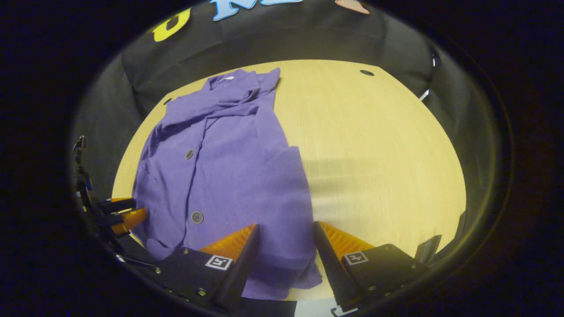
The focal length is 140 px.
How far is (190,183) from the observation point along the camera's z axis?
0.638 ft

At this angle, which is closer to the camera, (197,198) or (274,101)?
(197,198)

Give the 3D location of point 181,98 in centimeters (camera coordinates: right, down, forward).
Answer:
(-32.5, -23.2, 32.4)

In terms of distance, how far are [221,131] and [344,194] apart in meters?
0.240

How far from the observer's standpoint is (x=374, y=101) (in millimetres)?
249

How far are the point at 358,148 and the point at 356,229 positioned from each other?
13.1 centimetres

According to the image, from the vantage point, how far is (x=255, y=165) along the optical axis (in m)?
0.196

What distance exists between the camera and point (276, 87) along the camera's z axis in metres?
0.320

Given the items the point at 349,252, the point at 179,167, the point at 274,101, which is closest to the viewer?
the point at 349,252

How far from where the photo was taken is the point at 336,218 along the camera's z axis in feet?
0.489

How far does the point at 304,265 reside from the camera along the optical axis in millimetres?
113

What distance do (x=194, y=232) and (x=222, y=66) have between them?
2.308ft

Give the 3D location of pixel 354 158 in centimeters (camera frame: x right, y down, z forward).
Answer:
(10.4, -0.6, 18.6)

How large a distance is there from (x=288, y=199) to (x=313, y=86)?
312 mm

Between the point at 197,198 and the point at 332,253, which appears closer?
the point at 332,253

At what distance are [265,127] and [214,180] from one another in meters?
0.124

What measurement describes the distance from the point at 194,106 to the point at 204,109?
0.049m

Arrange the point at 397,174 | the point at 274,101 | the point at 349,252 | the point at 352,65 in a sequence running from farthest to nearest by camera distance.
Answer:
1. the point at 352,65
2. the point at 274,101
3. the point at 397,174
4. the point at 349,252

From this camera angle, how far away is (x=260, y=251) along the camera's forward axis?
0.128m

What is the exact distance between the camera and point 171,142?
0.832ft

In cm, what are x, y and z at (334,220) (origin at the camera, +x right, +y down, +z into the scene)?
(6.2, 7.9, 14.8)

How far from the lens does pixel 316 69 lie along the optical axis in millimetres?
370

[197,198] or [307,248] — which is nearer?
[307,248]
